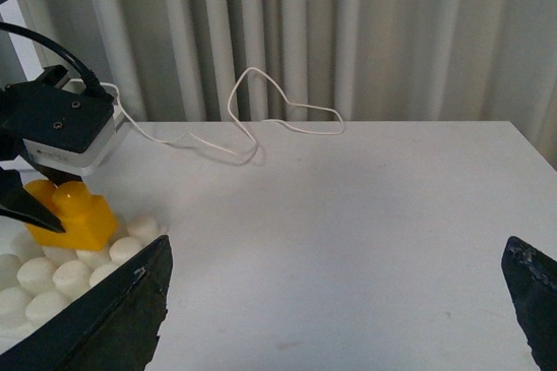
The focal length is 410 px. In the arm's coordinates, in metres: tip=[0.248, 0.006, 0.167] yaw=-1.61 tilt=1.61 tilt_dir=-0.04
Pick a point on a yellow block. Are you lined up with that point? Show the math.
Yellow block: pixel (84, 213)
Where the gripper would land if lowered straight down: below the picture
Offset right in the picture ≈ -0.177 m
Offset up in the picture ≈ 0.177 m
Picture right, in the arm's axes = (cos(yaw), sin(yaw)) = (cos(-1.61), sin(-1.61)) = (-0.039, -0.999)
Picture up, in the arm's axes = (-sin(yaw), cos(yaw)) = (0.999, -0.039)
Move = offset right · picture right + offset up · picture up = -0.177 · (-0.039, -0.999) + 0.177 · (0.999, -0.039) = (0.184, 0.170) m
New position = tip + move = (0.248, 0.006) + (0.184, 0.170) = (0.432, 0.176) m
Length of the move = √(0.184² + 0.170²) = 0.251 m
Lined up (within 0.02 m)? 0.251 ≥ 0.02, so no
